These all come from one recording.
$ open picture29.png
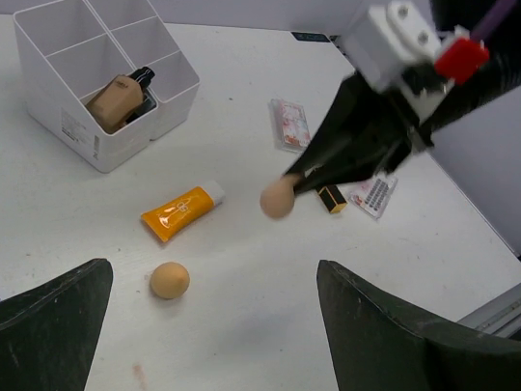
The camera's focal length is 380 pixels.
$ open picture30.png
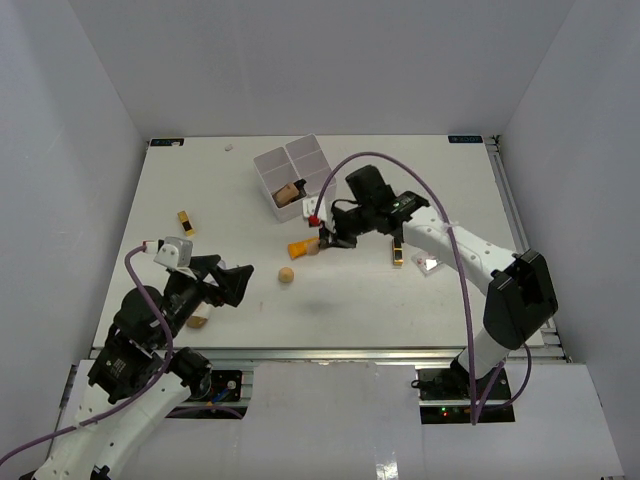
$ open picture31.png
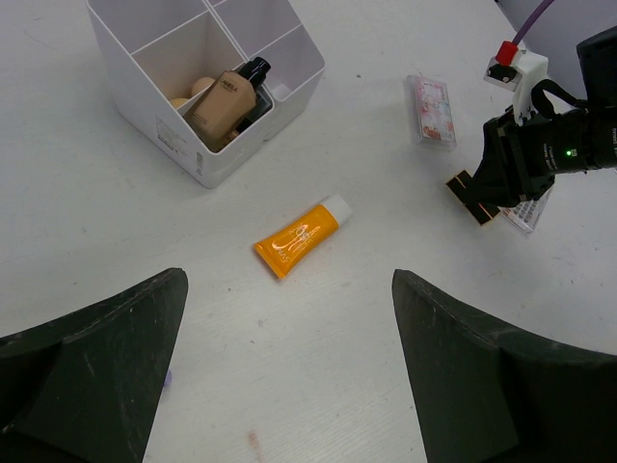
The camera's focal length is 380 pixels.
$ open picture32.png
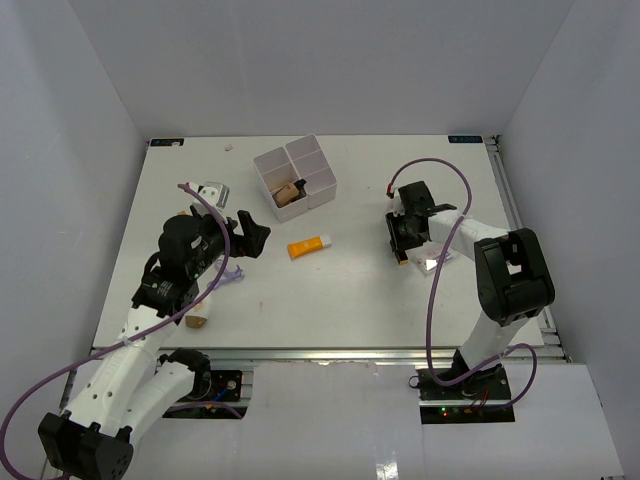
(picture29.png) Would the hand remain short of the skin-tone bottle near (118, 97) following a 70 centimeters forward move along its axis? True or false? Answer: false
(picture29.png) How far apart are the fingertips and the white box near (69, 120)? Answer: 37.8 centimeters from the fingertips.
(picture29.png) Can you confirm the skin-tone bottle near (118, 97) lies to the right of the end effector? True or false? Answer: false
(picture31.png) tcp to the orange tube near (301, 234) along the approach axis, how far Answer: 17.2 centimeters in the pointing direction.
